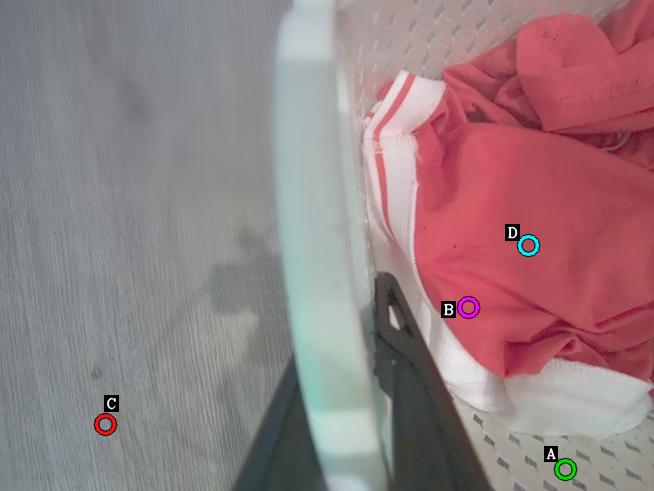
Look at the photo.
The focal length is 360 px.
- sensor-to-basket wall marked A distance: 14 centimetres.
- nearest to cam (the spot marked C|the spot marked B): The spot marked B.
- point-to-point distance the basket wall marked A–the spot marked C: 39 centimetres.
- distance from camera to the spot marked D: 15 centimetres.
